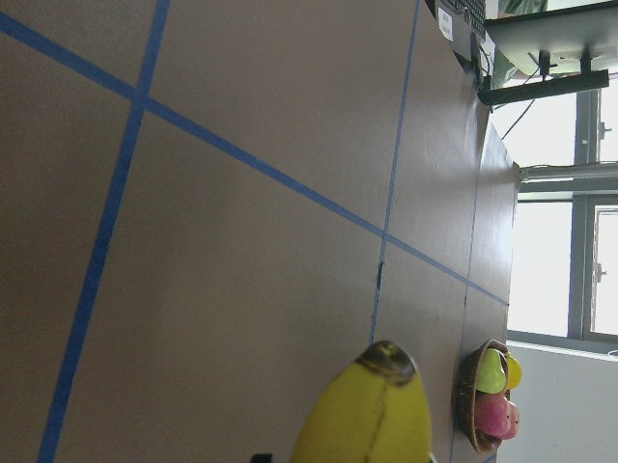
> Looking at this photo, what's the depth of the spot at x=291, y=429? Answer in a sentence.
The spot at x=291, y=429 appears at a camera distance of 45.5 cm.
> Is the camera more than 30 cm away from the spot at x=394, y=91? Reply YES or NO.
YES.
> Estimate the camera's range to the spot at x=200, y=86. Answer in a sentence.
The camera depth at the spot at x=200, y=86 is 35.2 cm.
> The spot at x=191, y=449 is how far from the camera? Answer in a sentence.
The distance from the camera to the spot at x=191, y=449 is 35.2 cm.
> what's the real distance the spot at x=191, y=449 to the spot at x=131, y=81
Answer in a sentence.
The distance of the spot at x=191, y=449 from the spot at x=131, y=81 is about 27.9 cm.
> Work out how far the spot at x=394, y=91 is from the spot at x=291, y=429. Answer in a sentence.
The spot at x=291, y=429 lies at a distance from the spot at x=394, y=91 of about 46.0 cm.
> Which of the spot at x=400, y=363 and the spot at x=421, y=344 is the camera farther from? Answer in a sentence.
As for the spot at x=400, y=363 and the spot at x=421, y=344, the farther away is the spot at x=421, y=344.
